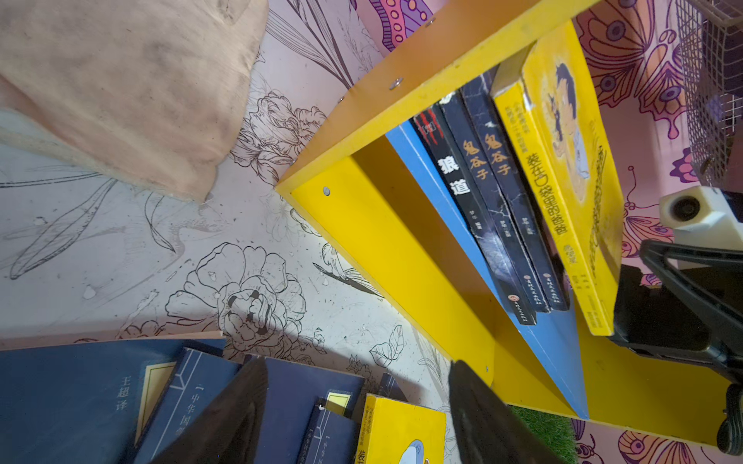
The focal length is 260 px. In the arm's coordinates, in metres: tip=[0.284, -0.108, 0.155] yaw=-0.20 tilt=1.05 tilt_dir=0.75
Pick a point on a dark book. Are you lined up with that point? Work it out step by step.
Dark book: at (429, 123)
Spot straight below the gripper: (222, 351)
Error right in the picture ≈ 0.051 m
Error up in the picture ≈ 0.125 m
Picture right, in the arm's axes = (cos(yaw), sin(yaw)) = (cos(-0.20), sin(-0.20)) = (0.980, -0.199)
Picture up, in the arm's axes = (-sin(yaw), cos(yaw)) = (0.199, 0.980)
Move = error right · picture right + error up · picture up = 0.051 · (0.980, -0.199) + 0.125 · (0.199, 0.980) = (0.075, 0.112) m
Target = tip + move = (0.284, -0.108) + (0.075, 0.112) = (0.359, 0.004) m
Length of the move = √(0.075² + 0.112²) = 0.135 m
Lined up (within 0.02 m)? 0.135 ≥ 0.02, so no
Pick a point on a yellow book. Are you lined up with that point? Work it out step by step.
Yellow book: at (543, 92)
Spot straight below the gripper: (222, 351)
Error right in the picture ≈ 0.081 m
Error up in the picture ≈ 0.130 m
Picture right, in the arm's axes = (cos(yaw), sin(yaw)) = (cos(-0.20), sin(-0.20)) = (0.980, -0.199)
Picture up, in the arm's axes = (-sin(yaw), cos(yaw)) = (0.199, 0.980)
Move = error right · picture right + error up · picture up = 0.081 · (0.980, -0.199) + 0.130 · (0.199, 0.980) = (0.105, 0.111) m
Target = tip + move = (0.284, -0.108) + (0.105, 0.111) = (0.389, 0.003) m
Length of the move = √(0.105² + 0.111²) = 0.153 m
Lined up (within 0.02 m)? 0.153 ≥ 0.02, so no
